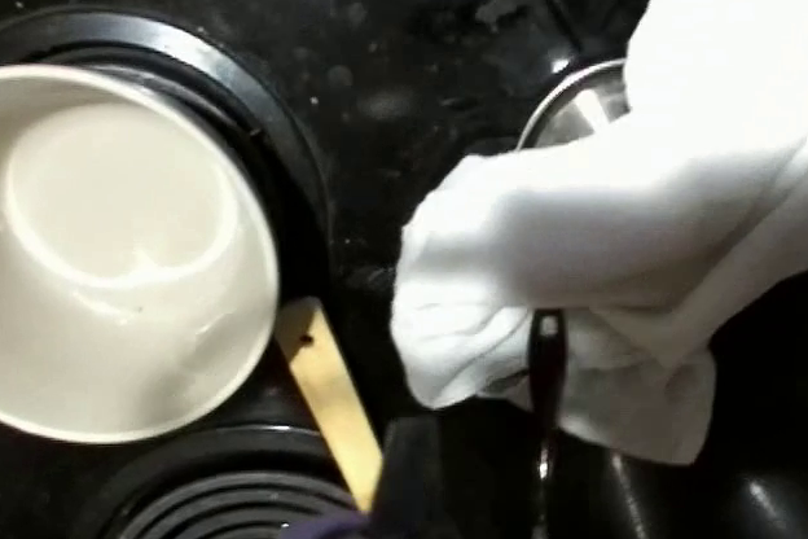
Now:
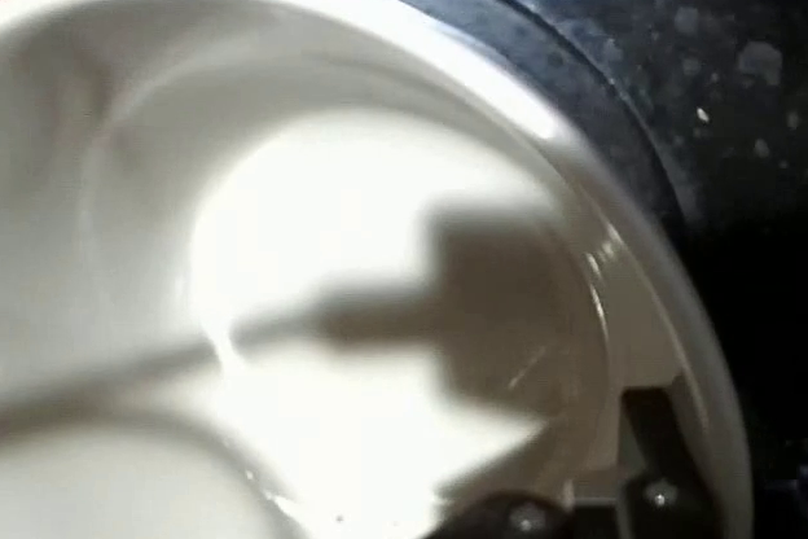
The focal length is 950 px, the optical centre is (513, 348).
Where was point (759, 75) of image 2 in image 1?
[342, 81]
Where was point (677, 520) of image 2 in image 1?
on the gripper
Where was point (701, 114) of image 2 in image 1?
[315, 100]
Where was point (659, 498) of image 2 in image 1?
on the gripper
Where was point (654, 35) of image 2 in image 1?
[287, 60]
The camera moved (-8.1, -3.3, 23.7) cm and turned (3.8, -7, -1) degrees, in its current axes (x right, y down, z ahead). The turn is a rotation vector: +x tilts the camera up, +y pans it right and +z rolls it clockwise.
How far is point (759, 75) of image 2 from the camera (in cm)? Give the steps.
In image 1: (342, 81)
Lens distortion: small
With the camera's turn undone = (342, 81) rotated by (-3.8, 7, 1) degrees = (466, 149)
Shift in x = 466 - 759 = -293 px
Pixels from centre = 466 - 513 = -47 px
Depth = (focal length * move right - pixels from centre * move ahead) / shift = (950 * (-8.1) - (-47) * 23.7) / (-293) = (-7695 - (-1113.9)) / (-293) = -6581.1 / (-293) = 22.5 cm
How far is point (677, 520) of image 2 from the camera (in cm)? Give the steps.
In image 1: it moves with the camera, so can't triangulate
Depth ~ 12.1 cm
